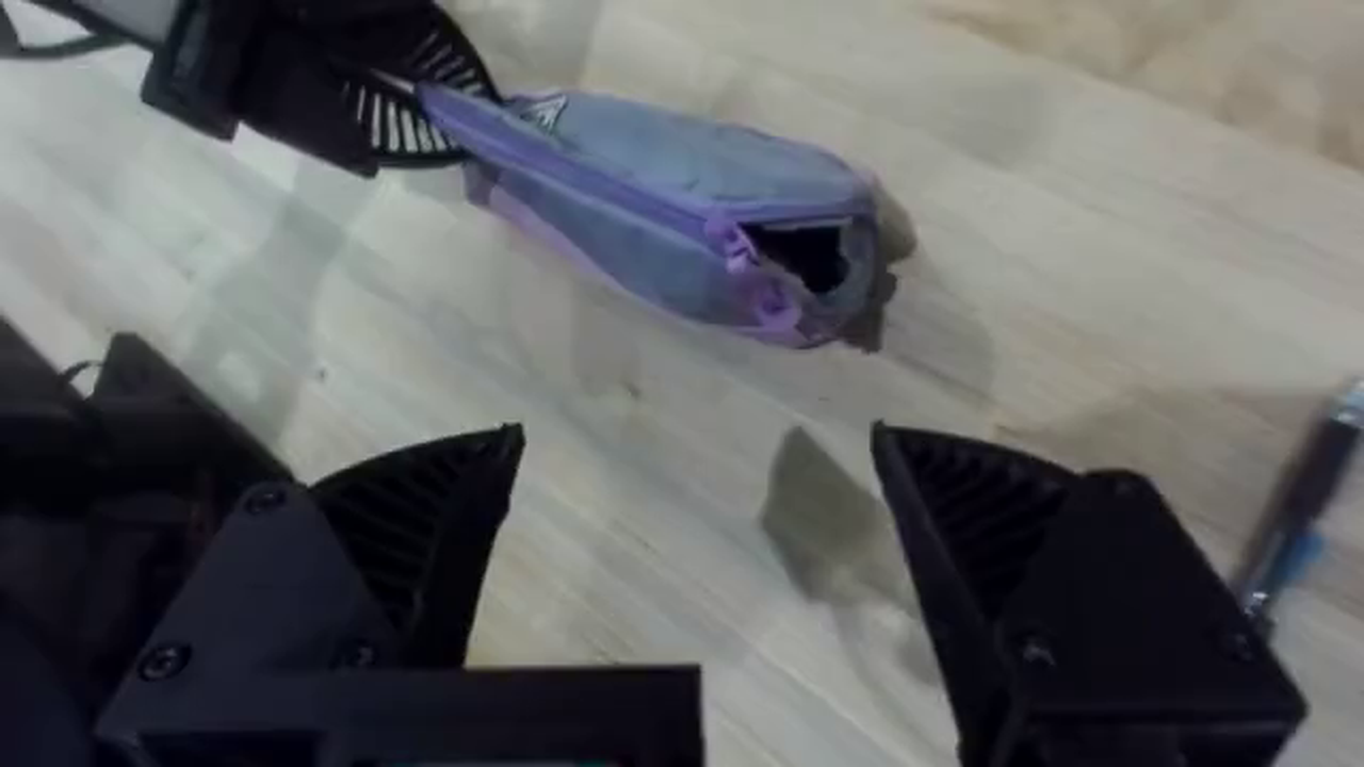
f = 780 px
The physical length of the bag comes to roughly 17.5 cm.
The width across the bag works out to 7.4 cm.
